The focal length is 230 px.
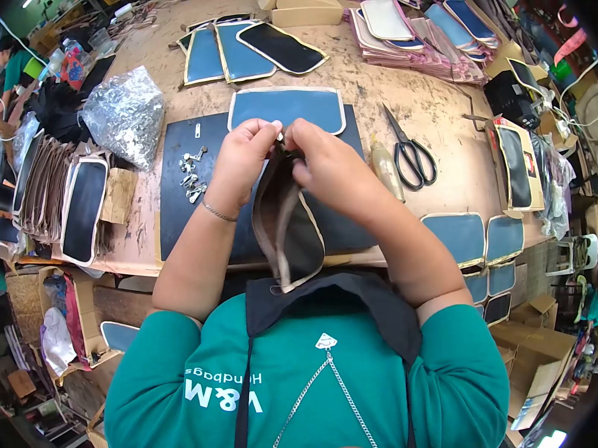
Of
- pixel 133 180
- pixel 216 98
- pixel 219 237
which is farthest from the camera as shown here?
pixel 216 98

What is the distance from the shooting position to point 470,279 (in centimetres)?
64.4

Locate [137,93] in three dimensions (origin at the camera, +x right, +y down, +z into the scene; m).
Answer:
(-0.314, -0.259, 0.314)

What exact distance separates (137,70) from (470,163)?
805 mm

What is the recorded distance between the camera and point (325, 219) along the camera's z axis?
0.399m

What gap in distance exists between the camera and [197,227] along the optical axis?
0.262 meters

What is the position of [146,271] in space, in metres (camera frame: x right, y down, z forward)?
(-0.324, 0.103, 0.408)

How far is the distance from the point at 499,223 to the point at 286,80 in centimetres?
65.7

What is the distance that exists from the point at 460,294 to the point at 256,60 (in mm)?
615

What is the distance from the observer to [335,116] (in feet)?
1.383

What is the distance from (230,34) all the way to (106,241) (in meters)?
0.593

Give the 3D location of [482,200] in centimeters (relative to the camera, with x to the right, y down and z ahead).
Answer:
(47.6, -5.8, 45.3)

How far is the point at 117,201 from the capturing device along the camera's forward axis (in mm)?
360

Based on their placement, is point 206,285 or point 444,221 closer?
point 206,285

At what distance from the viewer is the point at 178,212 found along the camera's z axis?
38.8 cm

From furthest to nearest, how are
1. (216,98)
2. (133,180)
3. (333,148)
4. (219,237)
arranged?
(216,98), (133,180), (219,237), (333,148)

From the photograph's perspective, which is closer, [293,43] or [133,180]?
[133,180]

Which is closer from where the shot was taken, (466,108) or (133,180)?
(133,180)

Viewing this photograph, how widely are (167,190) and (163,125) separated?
172 millimetres

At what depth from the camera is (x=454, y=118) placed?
18.77 inches

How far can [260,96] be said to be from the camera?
1.400 feet

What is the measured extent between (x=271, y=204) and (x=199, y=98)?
0.351m

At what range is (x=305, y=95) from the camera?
42.7cm
